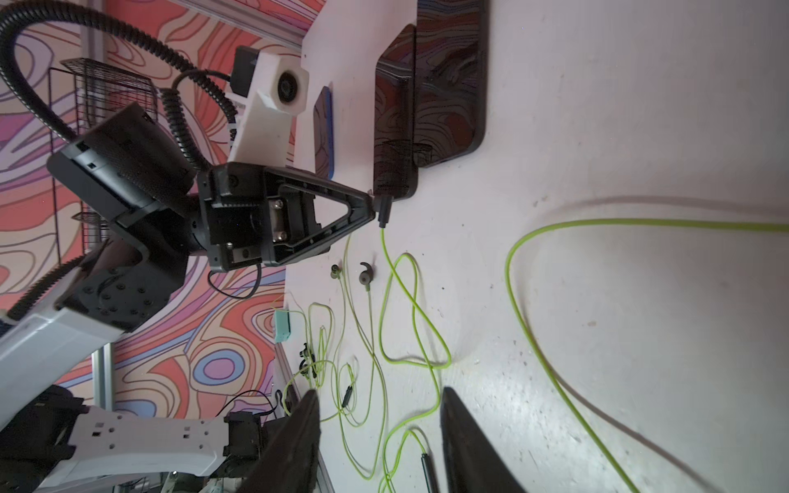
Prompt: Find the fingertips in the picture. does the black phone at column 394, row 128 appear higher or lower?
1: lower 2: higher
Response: 2

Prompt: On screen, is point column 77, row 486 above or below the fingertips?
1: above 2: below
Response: 2

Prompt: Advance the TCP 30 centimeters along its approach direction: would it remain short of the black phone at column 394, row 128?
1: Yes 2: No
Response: 2

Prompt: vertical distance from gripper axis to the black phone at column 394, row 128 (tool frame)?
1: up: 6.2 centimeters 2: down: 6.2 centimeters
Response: 1

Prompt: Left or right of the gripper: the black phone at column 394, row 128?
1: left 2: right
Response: 2

